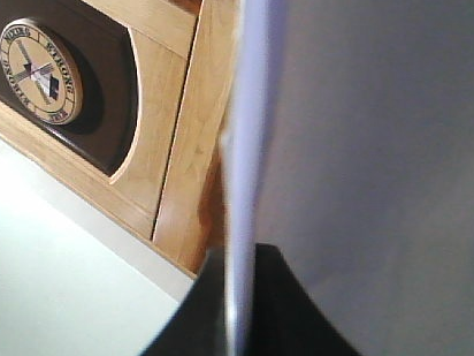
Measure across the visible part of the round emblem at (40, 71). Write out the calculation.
Actual size ≈ 15.8 cm
Edge pixels: (10, 22), (71, 120)
Size in the image = √((71 - 10)² + (120 - 22)²) = 115 px
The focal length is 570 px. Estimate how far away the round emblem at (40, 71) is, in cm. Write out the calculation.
Distance from the camera = focal length · actual size / size in the image = 570 · 15.8 / 115 = 78.3 cm
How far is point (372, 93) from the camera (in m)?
0.270
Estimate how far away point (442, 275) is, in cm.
27.2
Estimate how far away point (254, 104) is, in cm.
24.4
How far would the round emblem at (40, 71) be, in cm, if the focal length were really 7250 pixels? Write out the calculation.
Distance from the camera = focal length · actual size / size in the image = 7250 · 15.8 / 115 = 996.1 cm
